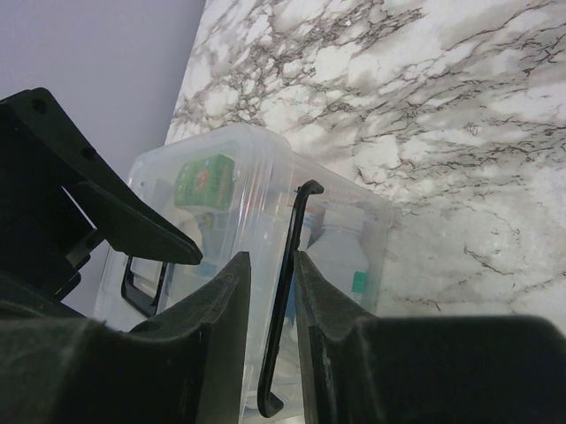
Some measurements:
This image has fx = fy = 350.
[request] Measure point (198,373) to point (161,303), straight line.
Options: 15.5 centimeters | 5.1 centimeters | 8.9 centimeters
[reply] 15.5 centimeters
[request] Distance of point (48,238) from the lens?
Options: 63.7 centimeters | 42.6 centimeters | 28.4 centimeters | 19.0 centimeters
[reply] 19.0 centimeters
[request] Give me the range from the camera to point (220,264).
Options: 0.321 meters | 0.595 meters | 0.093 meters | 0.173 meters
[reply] 0.173 meters
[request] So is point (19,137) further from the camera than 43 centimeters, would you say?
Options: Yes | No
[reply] No
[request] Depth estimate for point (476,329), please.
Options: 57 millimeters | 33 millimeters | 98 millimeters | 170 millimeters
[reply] 33 millimeters
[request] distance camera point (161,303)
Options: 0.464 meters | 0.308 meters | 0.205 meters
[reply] 0.205 meters
